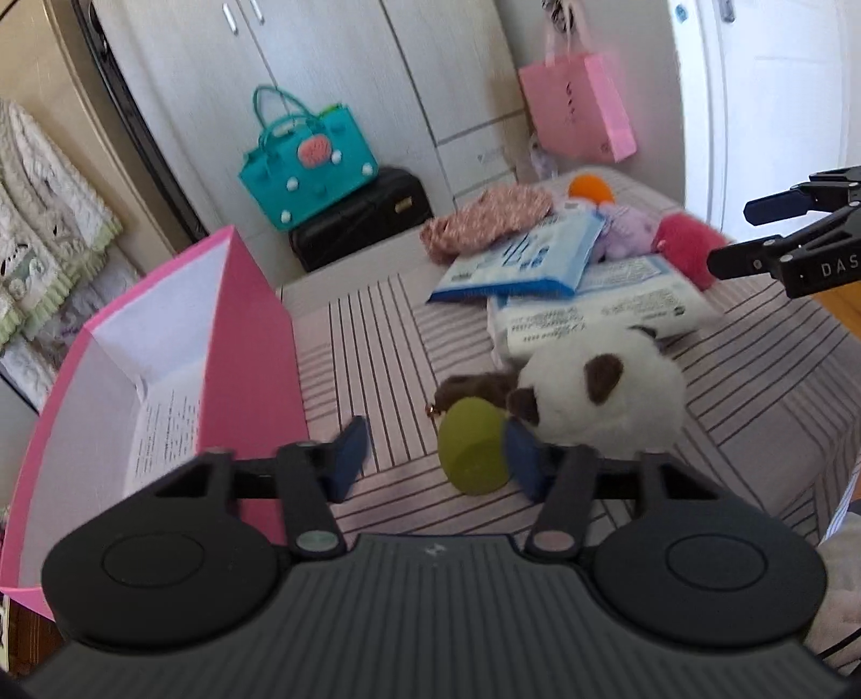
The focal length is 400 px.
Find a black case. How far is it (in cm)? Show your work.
Position in the image: (393, 205)
Opposite edges: (290, 243), (422, 186)
Span in pixels = √((422 − 290)² + (243 − 186)²) = 144 px
Real span ≈ 34.6 cm
Depth = focal length × real span / span in pixels = 400 × 34.6 / 144 = 96.1 cm
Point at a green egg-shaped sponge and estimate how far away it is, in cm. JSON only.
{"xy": [471, 430], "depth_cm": 18.5}
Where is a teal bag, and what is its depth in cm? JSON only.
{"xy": [309, 158], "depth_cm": 80.9}
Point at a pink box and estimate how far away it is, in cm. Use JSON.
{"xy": [186, 365], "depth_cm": 35.4}
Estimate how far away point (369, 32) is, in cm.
84.3
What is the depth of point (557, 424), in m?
0.159
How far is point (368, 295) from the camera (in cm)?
36.1
